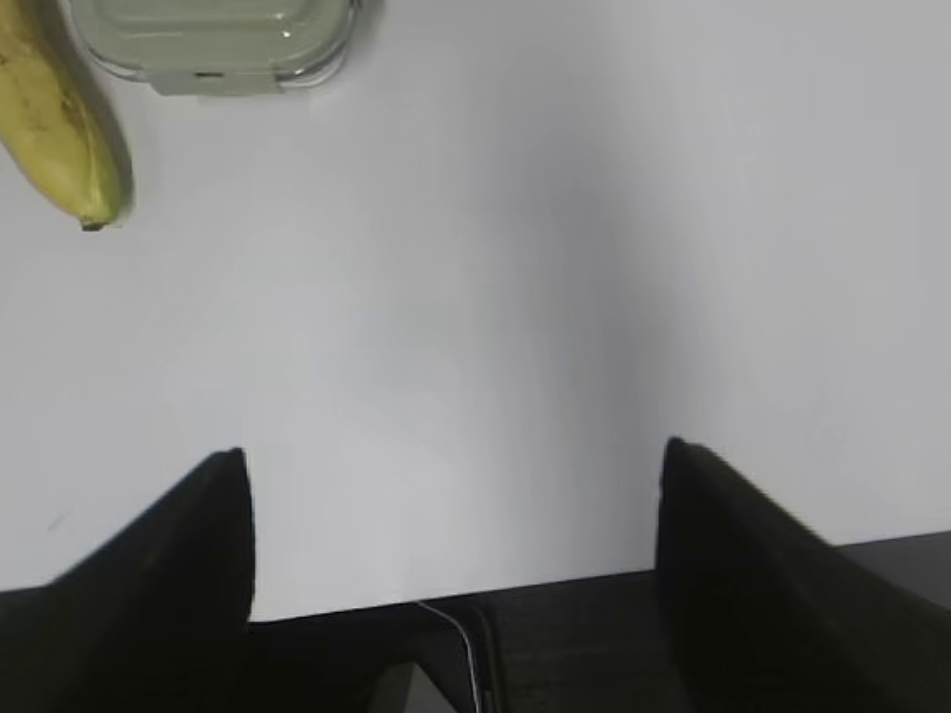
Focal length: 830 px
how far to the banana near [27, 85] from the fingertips My estimate: 11.2 in.
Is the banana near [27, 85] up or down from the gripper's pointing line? It's up in the gripper's frame.
